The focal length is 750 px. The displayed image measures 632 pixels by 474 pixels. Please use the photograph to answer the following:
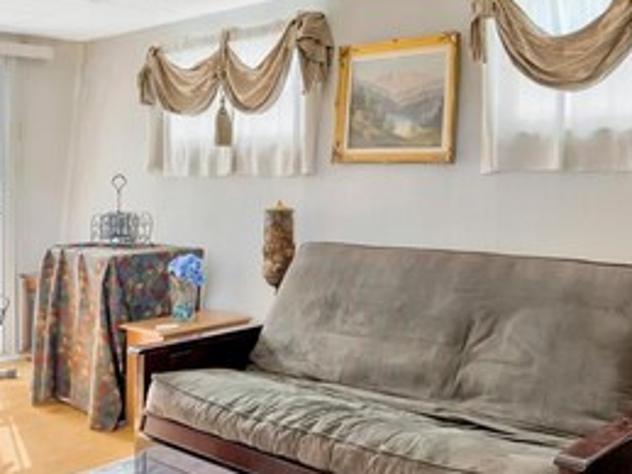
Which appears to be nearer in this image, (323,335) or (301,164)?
(323,335)

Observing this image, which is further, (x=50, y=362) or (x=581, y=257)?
(x=50, y=362)

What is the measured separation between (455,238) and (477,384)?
2.50 feet

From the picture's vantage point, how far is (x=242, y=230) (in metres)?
4.51

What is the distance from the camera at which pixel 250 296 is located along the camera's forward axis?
447 cm

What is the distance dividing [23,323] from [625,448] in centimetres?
476

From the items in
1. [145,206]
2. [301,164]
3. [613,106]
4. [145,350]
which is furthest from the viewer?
[145,206]

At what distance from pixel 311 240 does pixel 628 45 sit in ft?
6.45

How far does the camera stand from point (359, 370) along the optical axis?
10.4 ft

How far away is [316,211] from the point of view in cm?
401

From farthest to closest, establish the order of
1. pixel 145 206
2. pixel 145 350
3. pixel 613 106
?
pixel 145 206 → pixel 145 350 → pixel 613 106

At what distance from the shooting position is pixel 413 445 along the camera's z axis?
2334 mm

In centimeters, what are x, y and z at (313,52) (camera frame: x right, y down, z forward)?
(0, -95, 384)

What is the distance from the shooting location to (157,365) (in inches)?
130

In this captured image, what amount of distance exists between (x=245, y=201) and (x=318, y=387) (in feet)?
5.27

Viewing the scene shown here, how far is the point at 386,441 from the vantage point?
2402 mm

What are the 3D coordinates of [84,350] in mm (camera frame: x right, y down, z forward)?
(-1243, 609, 4499)

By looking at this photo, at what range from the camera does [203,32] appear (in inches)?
186

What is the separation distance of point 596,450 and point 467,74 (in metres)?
1.85

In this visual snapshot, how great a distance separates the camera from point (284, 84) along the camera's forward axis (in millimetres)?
4065

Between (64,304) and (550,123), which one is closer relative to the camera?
(550,123)

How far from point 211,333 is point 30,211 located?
267 cm

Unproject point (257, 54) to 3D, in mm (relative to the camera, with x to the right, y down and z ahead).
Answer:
(-312, -1033, 4266)
